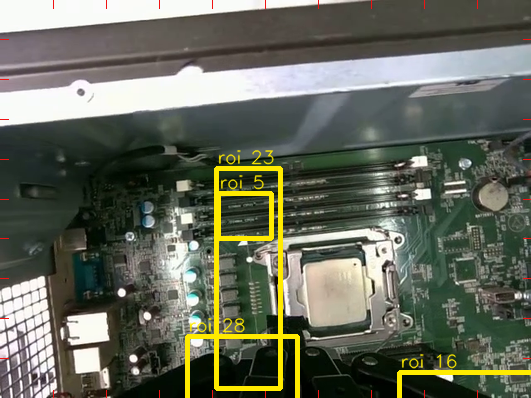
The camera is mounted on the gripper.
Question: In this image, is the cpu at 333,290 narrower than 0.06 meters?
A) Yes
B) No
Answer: A

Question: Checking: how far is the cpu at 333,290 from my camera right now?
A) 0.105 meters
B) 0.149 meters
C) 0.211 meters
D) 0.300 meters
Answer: C

